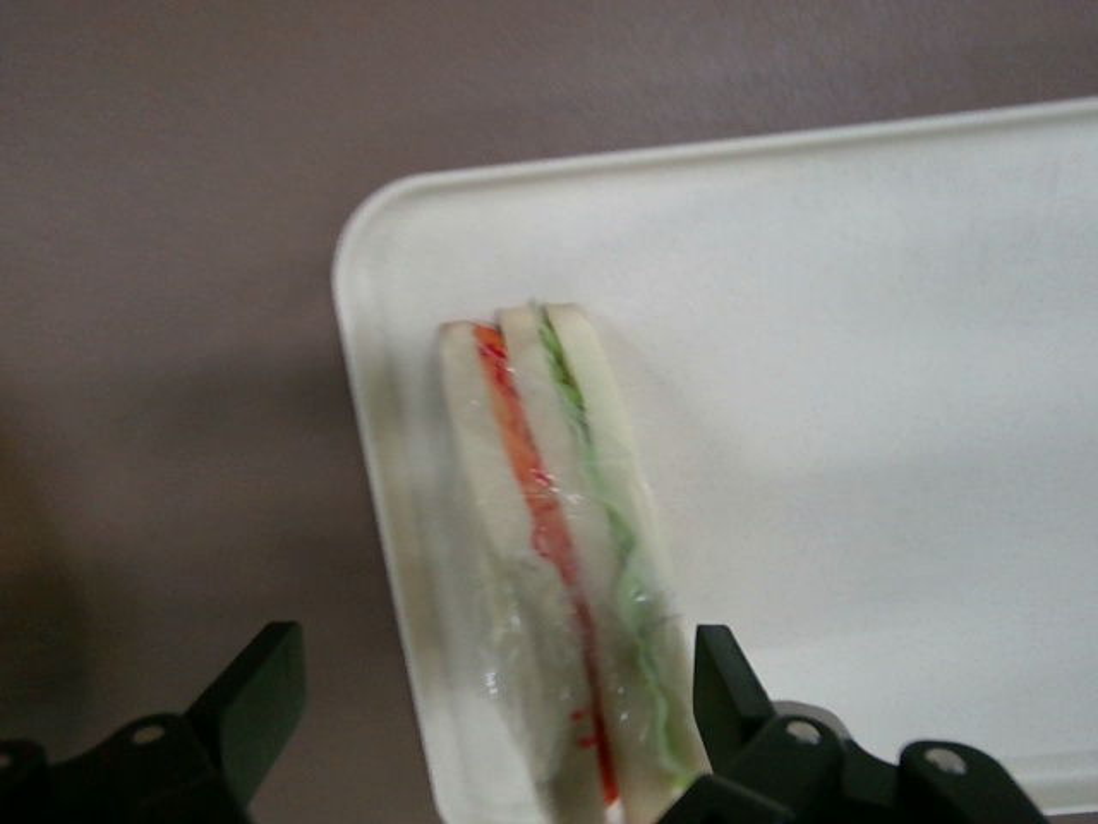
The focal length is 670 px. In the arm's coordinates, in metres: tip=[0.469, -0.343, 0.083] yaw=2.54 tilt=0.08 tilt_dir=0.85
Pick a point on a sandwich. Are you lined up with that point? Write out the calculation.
Sandwich: pixel (560, 550)
Going straight down, the gripper lands at: (504, 633)
Gap right in the picture ~ 0.014 m
Gap up in the picture ~ 0.018 m
Picture right, in the arm's axes = (cos(yaw), sin(yaw)) = (cos(2.54), sin(2.54)) = (-0.824, 0.566)
Picture up, in the arm's axes = (-sin(yaw), cos(yaw)) = (-0.566, -0.824)
Move = gap right * picture right + gap up * picture up = 0.014 * (-0.824, 0.566) + 0.018 * (-0.566, -0.824) = (-0.022, -0.007) m
Target = tip + move = (0.469, -0.343) + (-0.022, -0.007) = (0.447, -0.350) m
Distance to move = sqrt((-0.022)**2 + (-0.007)**2) = 0.023 m
Lined up (within 0.02 m)? 0.023 >= 0.02, so no
